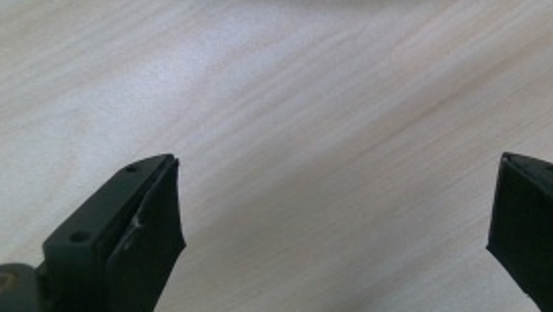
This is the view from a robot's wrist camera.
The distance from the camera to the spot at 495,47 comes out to 159mm.
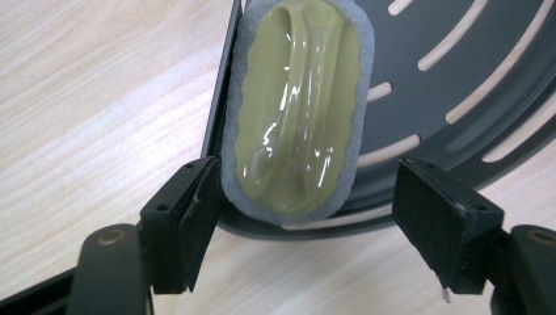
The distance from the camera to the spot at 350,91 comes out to 154mm.
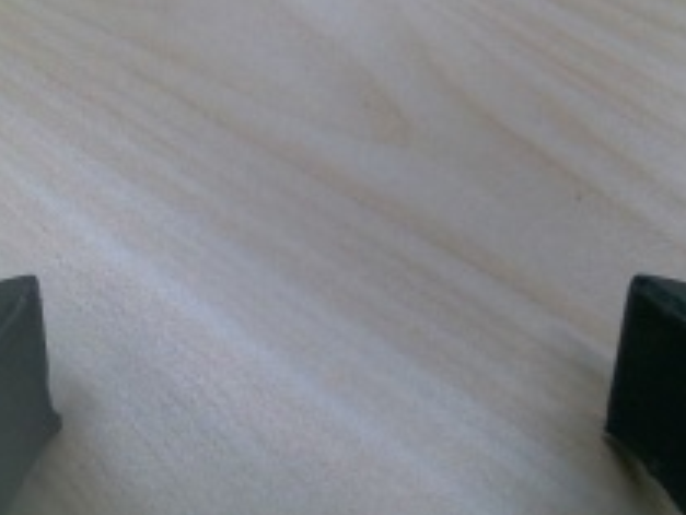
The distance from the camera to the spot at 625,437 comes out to 110mm.
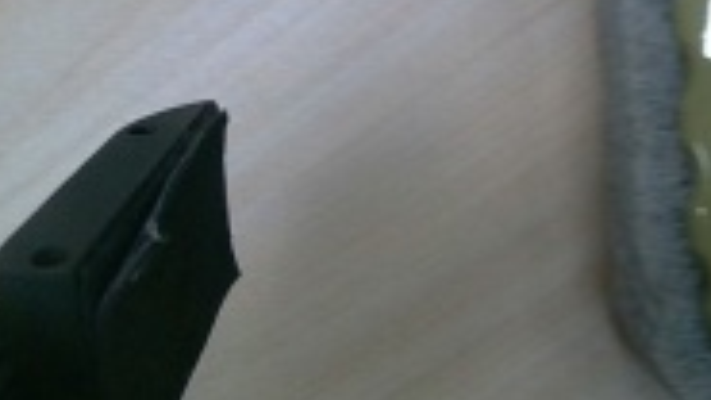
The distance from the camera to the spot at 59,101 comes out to 156mm.
